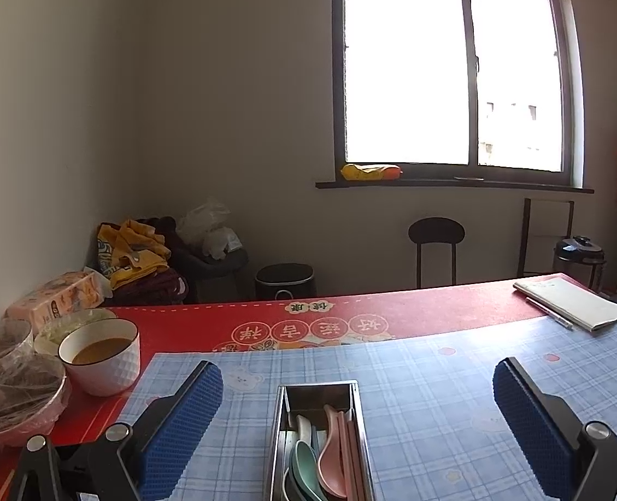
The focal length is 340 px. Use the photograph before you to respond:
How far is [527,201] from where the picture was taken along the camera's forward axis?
55.10 inches

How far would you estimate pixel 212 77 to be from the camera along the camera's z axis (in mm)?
1246

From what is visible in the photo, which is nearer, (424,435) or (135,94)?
(424,435)

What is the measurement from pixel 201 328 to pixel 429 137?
1.339m

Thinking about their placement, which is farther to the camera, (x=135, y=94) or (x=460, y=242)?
(x=460, y=242)

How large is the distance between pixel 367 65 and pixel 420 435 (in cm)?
150.7

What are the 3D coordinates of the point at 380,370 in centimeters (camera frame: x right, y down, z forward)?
(10.2, 17.5, 46.2)

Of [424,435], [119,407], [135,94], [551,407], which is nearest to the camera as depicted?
[551,407]

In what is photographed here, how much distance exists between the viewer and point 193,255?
1117 millimetres

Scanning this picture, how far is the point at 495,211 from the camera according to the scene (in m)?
1.414

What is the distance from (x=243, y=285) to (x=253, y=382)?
95.1 centimetres

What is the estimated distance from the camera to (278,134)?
131.8 cm

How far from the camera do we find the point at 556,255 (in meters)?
1.239

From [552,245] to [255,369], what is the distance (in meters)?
1.700

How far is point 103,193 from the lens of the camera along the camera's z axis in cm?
100.6

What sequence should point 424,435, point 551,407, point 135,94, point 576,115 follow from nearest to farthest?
point 551,407 → point 424,435 → point 135,94 → point 576,115

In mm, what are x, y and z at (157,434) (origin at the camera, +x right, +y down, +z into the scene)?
(-40, 46, 70)

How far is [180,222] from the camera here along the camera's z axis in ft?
3.995

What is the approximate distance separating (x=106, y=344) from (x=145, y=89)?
1192mm

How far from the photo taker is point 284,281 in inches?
48.91

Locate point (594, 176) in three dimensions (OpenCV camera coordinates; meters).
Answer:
(1.587, -0.449, 1.356)

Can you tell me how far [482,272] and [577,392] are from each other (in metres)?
1.260

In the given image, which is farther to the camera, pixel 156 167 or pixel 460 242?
pixel 460 242
